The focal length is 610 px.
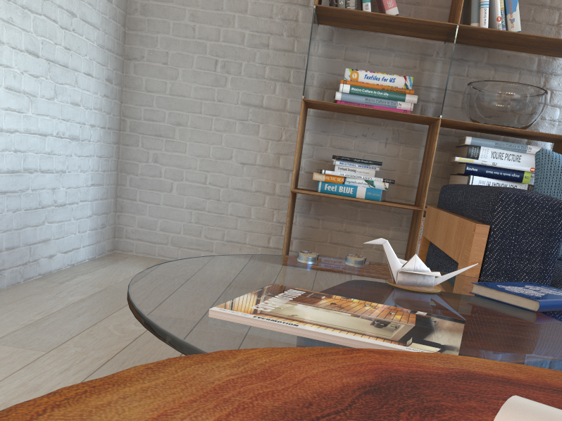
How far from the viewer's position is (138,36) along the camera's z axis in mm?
3569

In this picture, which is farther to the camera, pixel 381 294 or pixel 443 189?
pixel 443 189

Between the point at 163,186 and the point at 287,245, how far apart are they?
0.82 meters

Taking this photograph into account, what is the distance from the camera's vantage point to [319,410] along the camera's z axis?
1.40 ft

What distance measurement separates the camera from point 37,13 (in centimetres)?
262

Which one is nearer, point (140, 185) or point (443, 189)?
point (443, 189)

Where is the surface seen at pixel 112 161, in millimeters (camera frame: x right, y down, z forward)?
(-913, -251, 3510)

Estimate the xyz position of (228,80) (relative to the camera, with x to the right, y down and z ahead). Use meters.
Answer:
(-0.28, -0.67, 3.53)

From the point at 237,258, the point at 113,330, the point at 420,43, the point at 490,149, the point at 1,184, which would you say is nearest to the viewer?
the point at 237,258

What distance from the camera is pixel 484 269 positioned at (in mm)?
1684

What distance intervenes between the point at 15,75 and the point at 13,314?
2.98ft

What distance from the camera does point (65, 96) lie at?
2901 mm

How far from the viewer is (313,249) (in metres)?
3.54

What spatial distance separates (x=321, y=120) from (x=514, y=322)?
2567 millimetres

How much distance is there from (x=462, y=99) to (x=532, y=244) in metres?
1.90

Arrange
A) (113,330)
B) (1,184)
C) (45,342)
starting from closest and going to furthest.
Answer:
(45,342)
(113,330)
(1,184)

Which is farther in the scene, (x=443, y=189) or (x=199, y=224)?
(x=199, y=224)

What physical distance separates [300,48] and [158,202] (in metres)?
1.13

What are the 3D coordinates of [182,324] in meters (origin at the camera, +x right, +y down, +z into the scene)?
(-0.12, 0.14, 0.74)

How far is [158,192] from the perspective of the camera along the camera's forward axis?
3607mm

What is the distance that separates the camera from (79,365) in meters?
1.70

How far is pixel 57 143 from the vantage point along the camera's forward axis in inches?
112

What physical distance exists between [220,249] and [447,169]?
1338 millimetres
